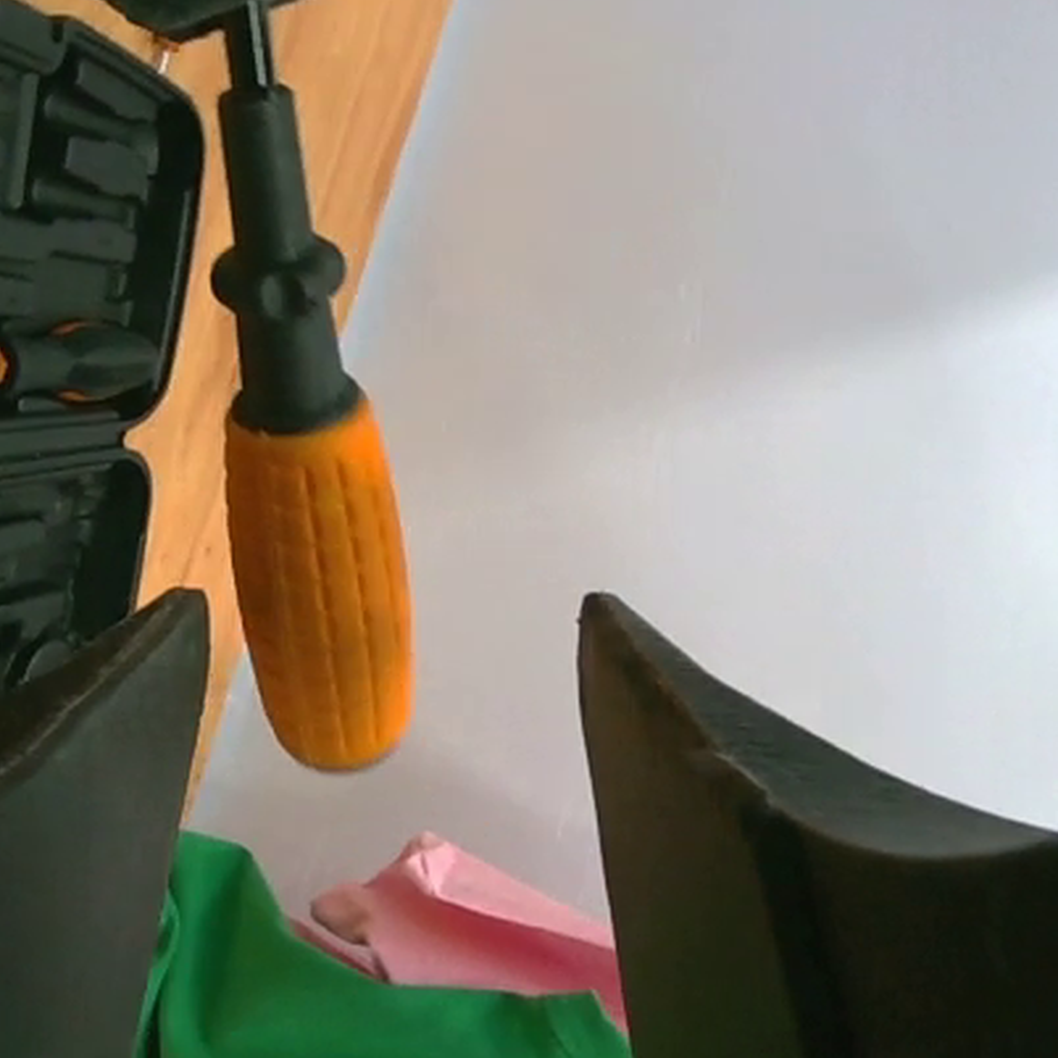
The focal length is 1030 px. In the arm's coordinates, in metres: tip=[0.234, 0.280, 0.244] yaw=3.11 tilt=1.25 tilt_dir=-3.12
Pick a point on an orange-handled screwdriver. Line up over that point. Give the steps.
Orange-handled screwdriver: pixel (311, 496)
Going straight down, the gripper lands at: (367, 605)
Gap right in the picture ≈ 0.002 m
Gap up in the picture ≈ 0.019 m
Picture right, in the arm's axes = (cos(yaw), sin(yaw)) = (cos(3.11), sin(3.11)) = (-1.000, 0.032)
Picture up, in the arm's axes = (-sin(yaw), cos(yaw)) = (-0.032, -1.000)
Move = gap right * picture right + gap up * picture up = 0.002 * (-1.000, 0.032) + 0.019 * (-0.032, -1.000) = (-0.003, -0.019) m
Goal = tip + move = (0.234, 0.280) + (-0.003, -0.019) = (0.231, 0.261) m
Length of the move = sqrt((-0.003)^2 + (-0.019)^2) = 0.019 m
Lined up before moving (within 0.02 m)? 0.019 < 0.02, so yes
